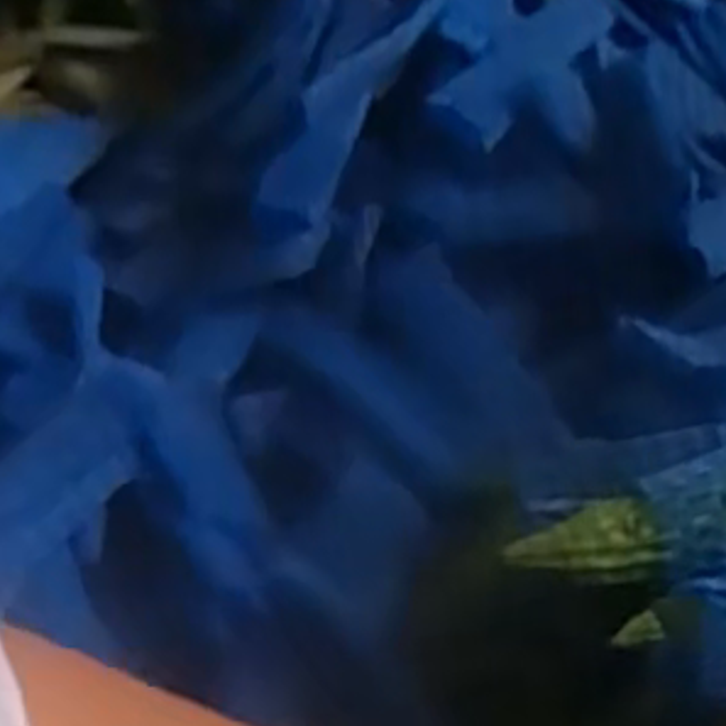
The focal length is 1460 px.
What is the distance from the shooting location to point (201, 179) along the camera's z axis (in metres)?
1.159

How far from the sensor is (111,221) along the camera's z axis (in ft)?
3.758

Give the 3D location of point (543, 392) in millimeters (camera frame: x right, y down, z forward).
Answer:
(123, 20, 993)

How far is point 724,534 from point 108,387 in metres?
0.415

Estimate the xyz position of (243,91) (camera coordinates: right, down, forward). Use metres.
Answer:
(-0.092, -0.214, 1.224)

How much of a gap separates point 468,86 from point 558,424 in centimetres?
29.4

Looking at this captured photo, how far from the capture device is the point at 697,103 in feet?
3.962

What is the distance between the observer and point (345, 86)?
1.111m

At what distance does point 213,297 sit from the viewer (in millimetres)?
1087

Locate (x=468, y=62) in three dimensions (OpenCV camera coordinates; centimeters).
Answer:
(8.2, -22.7, 114.2)

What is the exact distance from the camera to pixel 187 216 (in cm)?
112.5

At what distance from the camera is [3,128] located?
4.065 ft

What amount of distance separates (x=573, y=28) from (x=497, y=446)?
45.1 cm

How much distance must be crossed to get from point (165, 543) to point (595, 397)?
0.961 ft

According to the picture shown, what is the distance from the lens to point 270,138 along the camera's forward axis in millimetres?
1149

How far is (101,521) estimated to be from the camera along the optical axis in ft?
3.009
